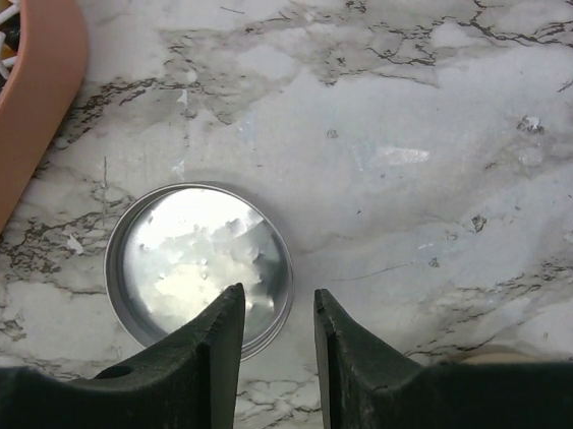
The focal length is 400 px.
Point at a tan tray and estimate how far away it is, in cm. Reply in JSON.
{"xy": [42, 85], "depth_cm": 14.3}
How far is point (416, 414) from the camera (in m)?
0.042
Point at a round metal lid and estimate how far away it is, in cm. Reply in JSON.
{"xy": [189, 241], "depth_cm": 18.4}
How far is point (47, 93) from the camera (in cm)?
14.8
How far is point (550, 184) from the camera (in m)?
0.170
